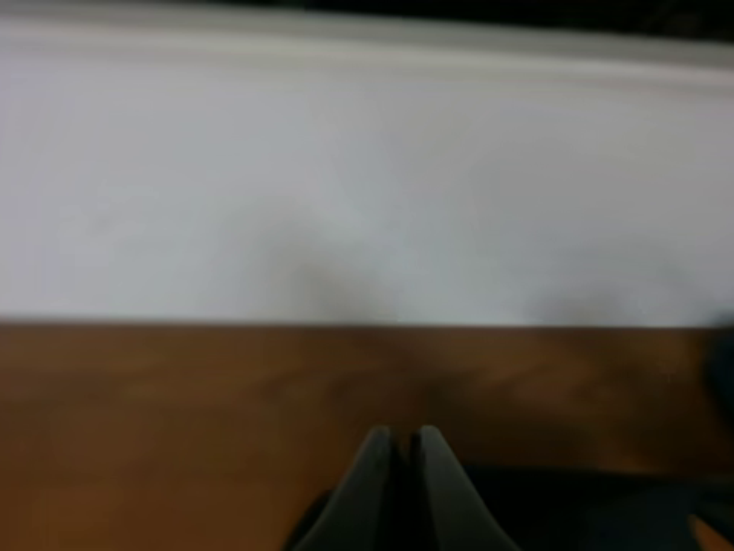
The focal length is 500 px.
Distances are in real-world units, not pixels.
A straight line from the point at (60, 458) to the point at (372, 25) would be 21.3 inches long.
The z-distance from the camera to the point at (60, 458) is 21.6 inches.
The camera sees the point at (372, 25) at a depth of 17.0 inches.
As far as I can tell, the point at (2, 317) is 26.4 inches from the camera.
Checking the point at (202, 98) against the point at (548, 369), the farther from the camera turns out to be the point at (548, 369).
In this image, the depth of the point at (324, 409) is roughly 23.4 inches.
